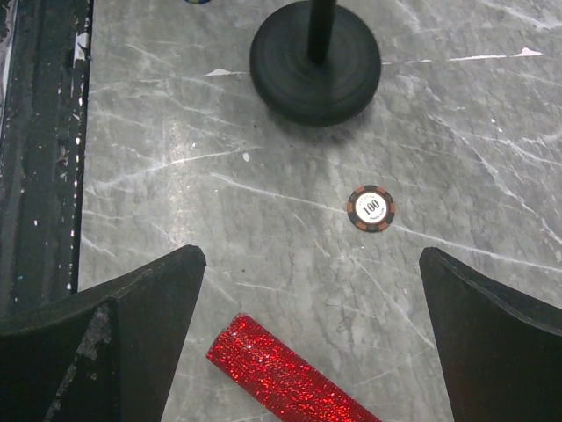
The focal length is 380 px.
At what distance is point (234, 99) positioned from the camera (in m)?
0.346

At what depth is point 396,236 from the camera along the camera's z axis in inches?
12.01

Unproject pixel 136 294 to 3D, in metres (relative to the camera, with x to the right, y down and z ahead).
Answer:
(-0.037, 0.022, 0.104)

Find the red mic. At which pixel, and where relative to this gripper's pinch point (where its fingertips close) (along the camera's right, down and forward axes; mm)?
(282, 379), offset (-10, 91, 99)

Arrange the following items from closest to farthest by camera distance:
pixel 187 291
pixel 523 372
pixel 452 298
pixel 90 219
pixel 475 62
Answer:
pixel 523 372, pixel 452 298, pixel 187 291, pixel 90 219, pixel 475 62

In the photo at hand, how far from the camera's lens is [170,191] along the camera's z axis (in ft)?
1.066

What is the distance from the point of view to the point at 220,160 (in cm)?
33.0

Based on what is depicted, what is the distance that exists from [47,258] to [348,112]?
10.25 inches

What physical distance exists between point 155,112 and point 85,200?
94mm

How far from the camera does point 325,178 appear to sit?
32.2 centimetres

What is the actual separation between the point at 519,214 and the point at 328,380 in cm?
21.0

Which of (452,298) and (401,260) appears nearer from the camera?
(452,298)

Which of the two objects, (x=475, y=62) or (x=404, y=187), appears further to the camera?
(x=475, y=62)

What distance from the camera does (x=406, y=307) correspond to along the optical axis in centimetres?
29.0

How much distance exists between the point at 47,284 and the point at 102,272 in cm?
3.9

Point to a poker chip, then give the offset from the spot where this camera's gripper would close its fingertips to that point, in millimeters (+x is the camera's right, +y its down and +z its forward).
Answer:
(371, 208), offset (65, -20, 161)

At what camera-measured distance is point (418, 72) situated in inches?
13.70

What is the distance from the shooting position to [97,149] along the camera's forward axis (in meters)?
0.338

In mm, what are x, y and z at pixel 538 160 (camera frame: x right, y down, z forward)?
(232, -46, 318)
